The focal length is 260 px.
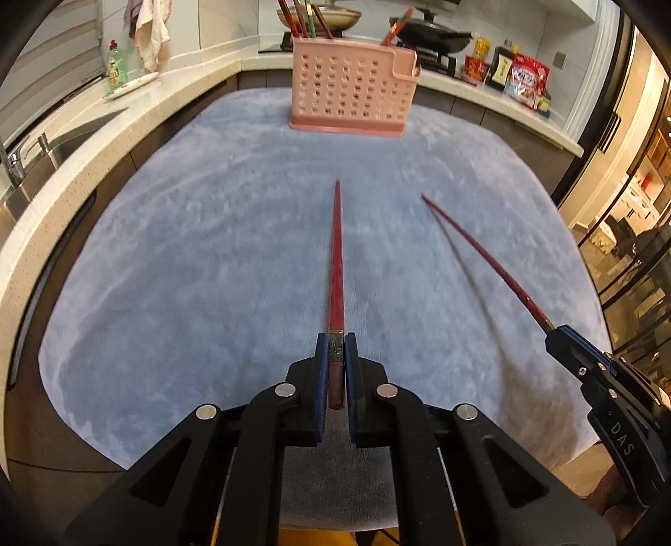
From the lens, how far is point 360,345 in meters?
0.178

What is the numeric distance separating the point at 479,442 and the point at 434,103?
877 millimetres

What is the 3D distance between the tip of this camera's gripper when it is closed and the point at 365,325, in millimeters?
61

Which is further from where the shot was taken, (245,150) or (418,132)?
(418,132)

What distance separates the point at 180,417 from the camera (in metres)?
0.131

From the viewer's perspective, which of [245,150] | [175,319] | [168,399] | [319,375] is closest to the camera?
[319,375]

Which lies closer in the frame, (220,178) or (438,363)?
(438,363)

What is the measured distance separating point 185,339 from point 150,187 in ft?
0.712

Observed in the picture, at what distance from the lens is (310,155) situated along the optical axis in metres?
0.305

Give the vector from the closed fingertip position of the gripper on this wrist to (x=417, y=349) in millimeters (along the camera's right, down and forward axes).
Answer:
(61, 23, 50)

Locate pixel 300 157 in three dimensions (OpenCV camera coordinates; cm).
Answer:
(-4.4, -14.5, 30.0)

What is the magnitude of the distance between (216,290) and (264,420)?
0.490ft

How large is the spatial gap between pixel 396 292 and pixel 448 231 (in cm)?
10.5

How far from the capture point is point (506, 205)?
12.04 inches

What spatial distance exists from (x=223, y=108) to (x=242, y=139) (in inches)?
6.71

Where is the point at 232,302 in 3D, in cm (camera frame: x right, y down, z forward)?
(-7.8, 2.3, 18.4)

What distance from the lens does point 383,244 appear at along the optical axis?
233 mm

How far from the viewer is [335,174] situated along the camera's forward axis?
11.21 inches

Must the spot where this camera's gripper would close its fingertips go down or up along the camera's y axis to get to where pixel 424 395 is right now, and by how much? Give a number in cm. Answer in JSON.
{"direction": "down", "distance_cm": 5.2}

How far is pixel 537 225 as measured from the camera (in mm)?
294

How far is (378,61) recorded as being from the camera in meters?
0.260

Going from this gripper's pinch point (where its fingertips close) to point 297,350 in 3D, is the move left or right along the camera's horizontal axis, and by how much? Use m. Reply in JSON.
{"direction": "left", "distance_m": 0.026}

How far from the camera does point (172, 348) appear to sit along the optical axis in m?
0.157

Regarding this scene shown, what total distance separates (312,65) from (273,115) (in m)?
0.135

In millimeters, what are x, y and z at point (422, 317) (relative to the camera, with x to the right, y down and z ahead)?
(69, 36, 196)

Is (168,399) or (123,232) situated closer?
(168,399)

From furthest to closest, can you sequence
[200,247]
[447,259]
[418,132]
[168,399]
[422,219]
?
1. [418,132]
2. [422,219]
3. [447,259]
4. [200,247]
5. [168,399]
